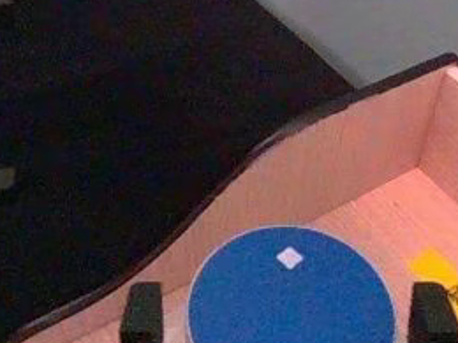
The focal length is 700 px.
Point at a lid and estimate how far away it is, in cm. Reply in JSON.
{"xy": [289, 319], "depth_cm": 15.4}
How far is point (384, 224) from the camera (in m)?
0.27
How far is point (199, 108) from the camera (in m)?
0.44
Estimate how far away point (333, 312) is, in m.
0.15
